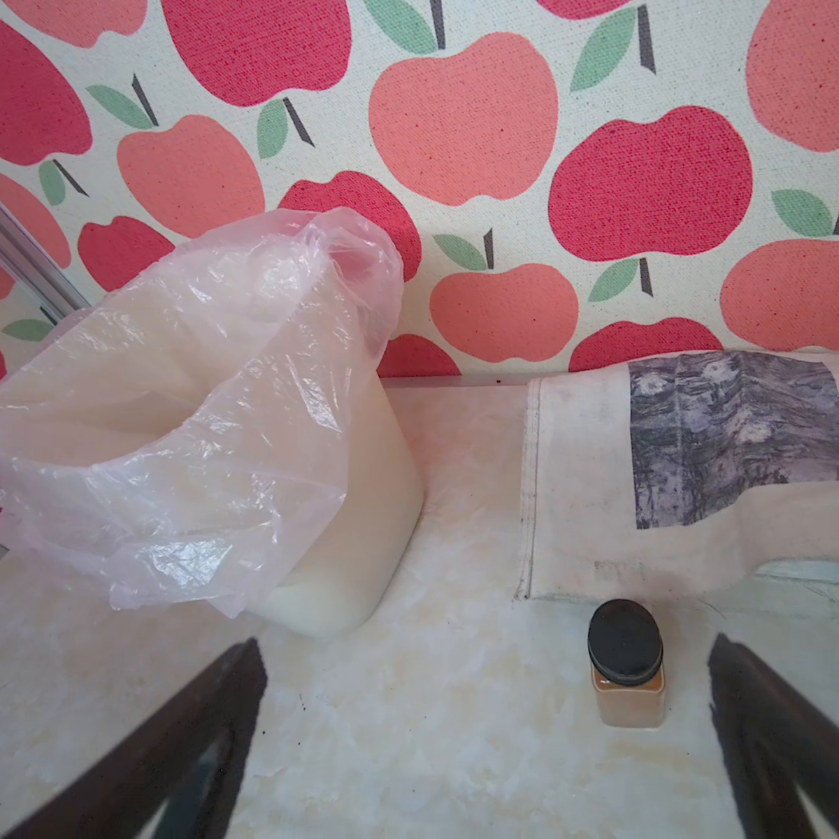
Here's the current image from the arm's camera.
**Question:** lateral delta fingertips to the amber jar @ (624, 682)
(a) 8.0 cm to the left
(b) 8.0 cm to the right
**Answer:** b

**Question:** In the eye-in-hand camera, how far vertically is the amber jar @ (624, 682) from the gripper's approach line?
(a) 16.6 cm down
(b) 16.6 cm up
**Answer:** a

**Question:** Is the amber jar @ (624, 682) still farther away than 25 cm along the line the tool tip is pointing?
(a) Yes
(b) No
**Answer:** b

